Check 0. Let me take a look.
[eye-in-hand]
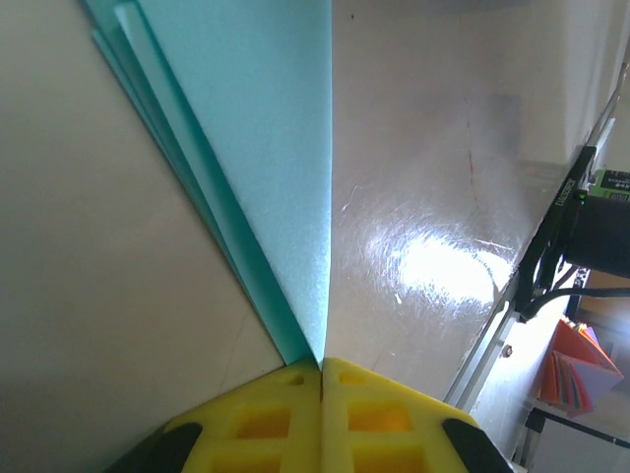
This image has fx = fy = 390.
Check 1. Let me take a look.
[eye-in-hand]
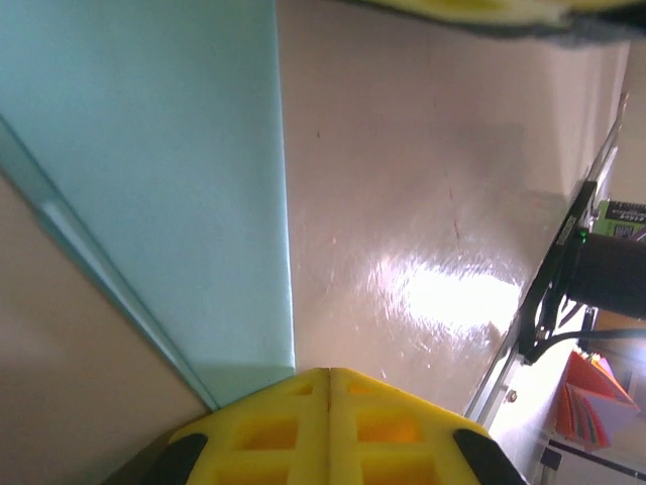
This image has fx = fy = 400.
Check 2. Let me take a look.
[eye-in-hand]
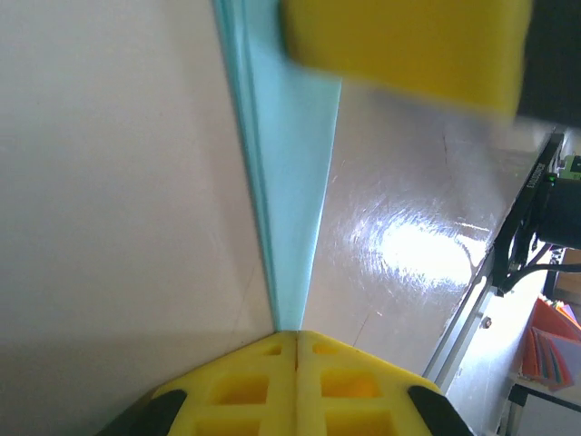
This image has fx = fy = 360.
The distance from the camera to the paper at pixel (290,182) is 0.081 meters.
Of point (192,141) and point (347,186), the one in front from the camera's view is point (192,141).
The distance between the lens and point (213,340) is 0.076 meters.
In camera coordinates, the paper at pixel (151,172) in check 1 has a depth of 0.056 meters.
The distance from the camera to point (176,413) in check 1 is 0.068 meters.
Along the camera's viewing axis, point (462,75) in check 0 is 0.120 meters out.
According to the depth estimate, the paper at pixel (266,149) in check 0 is 0.065 meters from the camera.
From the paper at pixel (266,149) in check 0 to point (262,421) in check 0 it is 0.050 meters.
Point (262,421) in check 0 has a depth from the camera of 0.072 meters.
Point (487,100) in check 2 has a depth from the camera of 0.052 meters.
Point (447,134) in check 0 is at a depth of 0.123 meters.
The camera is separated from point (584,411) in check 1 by 0.630 meters.
